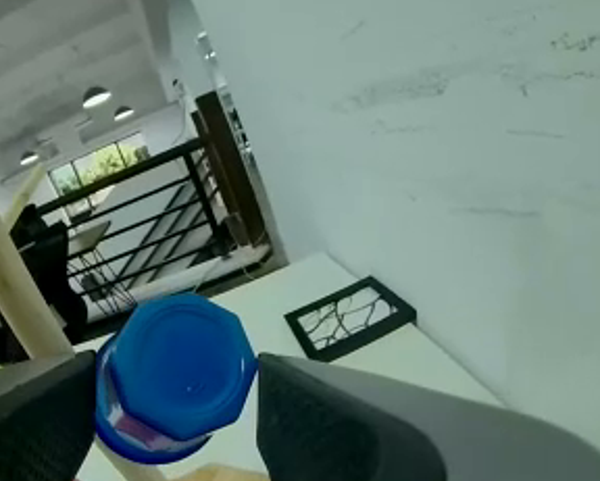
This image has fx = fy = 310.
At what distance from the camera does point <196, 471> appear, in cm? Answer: 28.3
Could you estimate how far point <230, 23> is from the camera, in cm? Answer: 59.3
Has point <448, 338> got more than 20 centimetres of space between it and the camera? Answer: yes
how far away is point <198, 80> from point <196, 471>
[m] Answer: 4.539
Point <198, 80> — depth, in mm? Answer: 3886
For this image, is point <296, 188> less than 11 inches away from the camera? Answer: no
